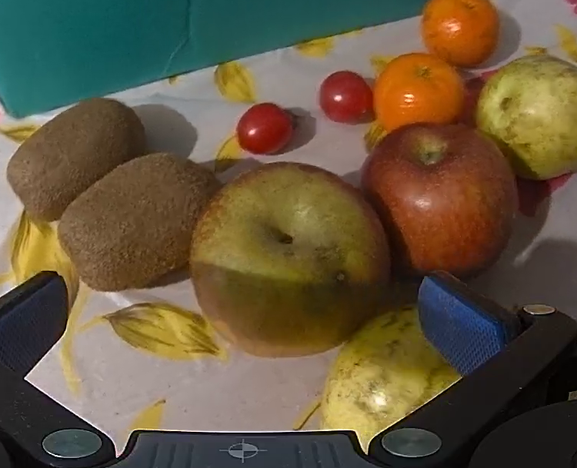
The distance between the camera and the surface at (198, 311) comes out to 23.8 centimeters.
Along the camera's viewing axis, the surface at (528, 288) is 24.3 centimeters out.
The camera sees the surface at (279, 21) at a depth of 28.2 centimeters.
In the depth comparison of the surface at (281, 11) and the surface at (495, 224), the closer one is the surface at (495, 224).
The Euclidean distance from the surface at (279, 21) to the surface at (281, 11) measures 0.7 centimeters.
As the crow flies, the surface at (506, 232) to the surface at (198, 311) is 12.8 centimeters.
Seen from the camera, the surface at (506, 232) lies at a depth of 21.1 centimeters.
